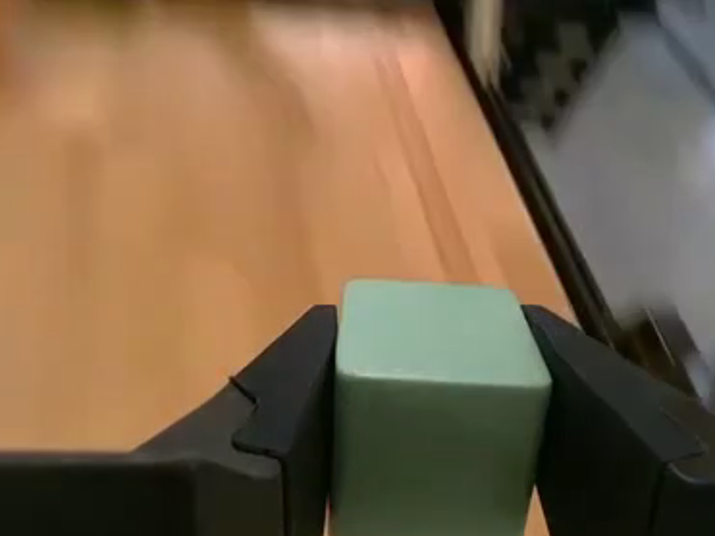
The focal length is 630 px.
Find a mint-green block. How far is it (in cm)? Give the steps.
Position in the image: (440, 365)
Edges: (337, 412), (543, 422)
Span in pixels = √((543 - 337)² + (422 - 412)²) = 206 px
Actual span ≈ 2.8 cm
Depth = focal length × actual span / span in pixels = 630 × 2.8 / 206 = 8.6 cm
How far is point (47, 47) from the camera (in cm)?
50.4
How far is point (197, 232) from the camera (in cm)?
43.0
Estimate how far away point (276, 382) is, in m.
0.074
